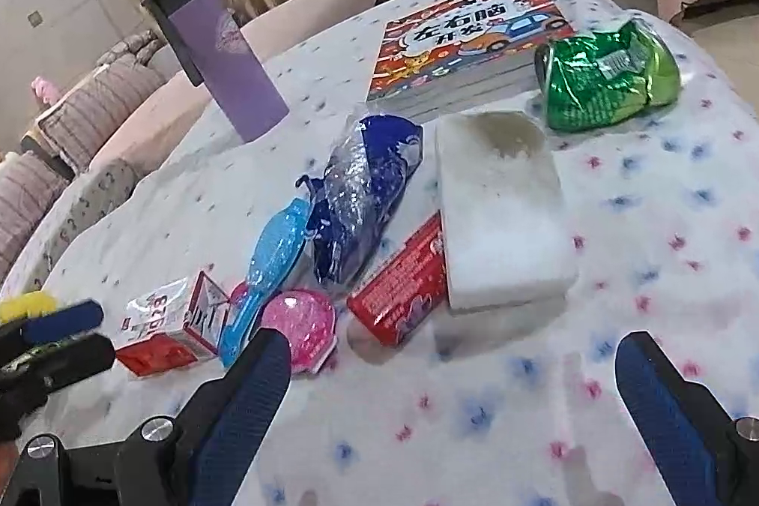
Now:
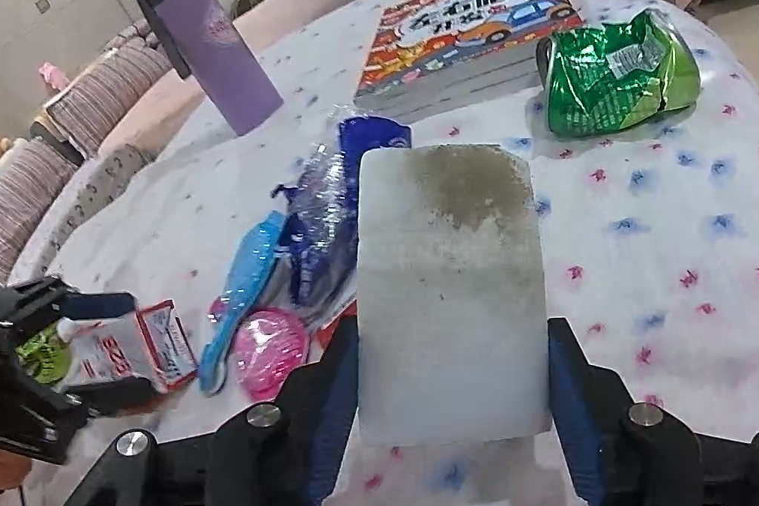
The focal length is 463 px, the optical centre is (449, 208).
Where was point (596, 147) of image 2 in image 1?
[591, 138]
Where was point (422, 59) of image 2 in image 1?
[428, 66]
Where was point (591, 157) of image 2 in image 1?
[587, 147]
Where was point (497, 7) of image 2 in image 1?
[495, 20]
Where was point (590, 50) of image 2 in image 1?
[583, 56]
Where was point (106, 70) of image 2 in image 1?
[98, 85]
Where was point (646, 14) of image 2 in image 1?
[632, 23]
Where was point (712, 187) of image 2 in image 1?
[693, 167]
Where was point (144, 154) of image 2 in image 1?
[136, 168]
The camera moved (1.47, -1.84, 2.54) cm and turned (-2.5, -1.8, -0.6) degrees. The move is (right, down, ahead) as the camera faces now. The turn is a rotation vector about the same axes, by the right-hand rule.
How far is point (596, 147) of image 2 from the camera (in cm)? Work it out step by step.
In image 1: (591, 138)
Lens distortion: small
With the camera's turn undone = (591, 138) rotated by (2.5, 1.8, 0.6) degrees = (609, 118)
Shift in y = 118 - 147 = -29 px
Pixels from centre = 118 - 208 = -90 px
Depth = (focal length * move down - pixels from centre * move ahead) / shift = (463 * (-1.84) - (-90) * 2.54) / (-29) = (-851.92 - (-228.6)) / (-29) = -623.32 / (-29) = 21.5 cm
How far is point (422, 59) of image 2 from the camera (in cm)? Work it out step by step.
In image 1: (428, 66)
Lens distortion: small
With the camera's turn undone = (428, 66) rotated by (2.5, 1.8, 0.6) degrees = (444, 44)
Shift in x = 444 - 422 = 22 px
Pixels from centre = 444 - 449 = -5 px
Depth = (focal length * move right - pixels from centre * move ahead) / shift = (463 * 1.47 - (-5) * 2.54) / 22 = (680.61 - (-12.7)) / 22 = 693.31 / 22 = 31.5 cm
